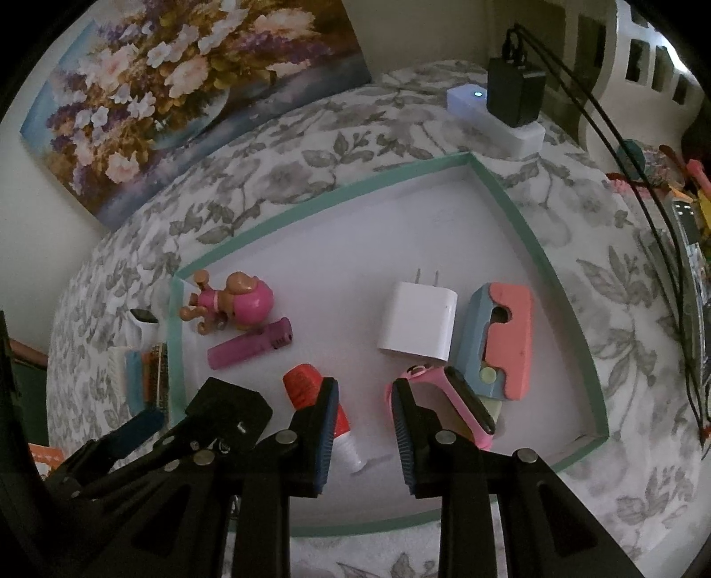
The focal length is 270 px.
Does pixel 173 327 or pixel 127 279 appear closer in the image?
pixel 173 327

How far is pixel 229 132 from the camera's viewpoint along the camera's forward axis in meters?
0.324

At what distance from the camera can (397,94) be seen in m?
0.275

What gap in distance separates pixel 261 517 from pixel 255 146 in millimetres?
398

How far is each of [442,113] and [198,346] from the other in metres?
0.357

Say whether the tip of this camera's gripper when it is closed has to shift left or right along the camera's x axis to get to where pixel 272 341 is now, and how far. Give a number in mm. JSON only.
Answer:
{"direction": "left", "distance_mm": 64}

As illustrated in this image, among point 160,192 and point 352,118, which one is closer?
point 352,118

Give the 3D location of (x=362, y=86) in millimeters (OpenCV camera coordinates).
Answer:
(3, -335, 303)

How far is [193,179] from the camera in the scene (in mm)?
327

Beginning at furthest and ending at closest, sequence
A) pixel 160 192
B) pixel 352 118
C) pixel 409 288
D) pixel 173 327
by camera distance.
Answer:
pixel 160 192 → pixel 352 118 → pixel 173 327 → pixel 409 288

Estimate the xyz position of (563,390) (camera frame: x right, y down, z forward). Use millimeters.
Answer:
(132, 51, 137)

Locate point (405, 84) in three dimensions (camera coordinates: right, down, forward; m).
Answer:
(0.065, -0.325, 0.284)

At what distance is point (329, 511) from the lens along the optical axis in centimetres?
15.0

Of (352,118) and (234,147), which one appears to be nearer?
(352,118)

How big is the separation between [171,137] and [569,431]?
591 mm

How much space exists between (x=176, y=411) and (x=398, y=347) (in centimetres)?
18.2

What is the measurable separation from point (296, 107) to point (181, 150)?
202mm

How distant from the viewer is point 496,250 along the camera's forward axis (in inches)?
6.98

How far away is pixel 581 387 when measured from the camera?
0.422 ft

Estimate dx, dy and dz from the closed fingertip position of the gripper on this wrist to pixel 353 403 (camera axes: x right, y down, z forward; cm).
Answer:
(-0.6, 2.2, 4.1)

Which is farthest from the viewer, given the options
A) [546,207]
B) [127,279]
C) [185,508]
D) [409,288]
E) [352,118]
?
[127,279]

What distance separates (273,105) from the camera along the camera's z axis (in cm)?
30.6

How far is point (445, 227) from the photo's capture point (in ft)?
0.632

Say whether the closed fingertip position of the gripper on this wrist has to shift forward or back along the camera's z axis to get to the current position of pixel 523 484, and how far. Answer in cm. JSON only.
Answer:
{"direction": "back", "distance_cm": 7.7}

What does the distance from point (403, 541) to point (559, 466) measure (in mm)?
111

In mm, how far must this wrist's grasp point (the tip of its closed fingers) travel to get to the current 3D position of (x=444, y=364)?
50

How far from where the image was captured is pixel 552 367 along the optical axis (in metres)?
0.144
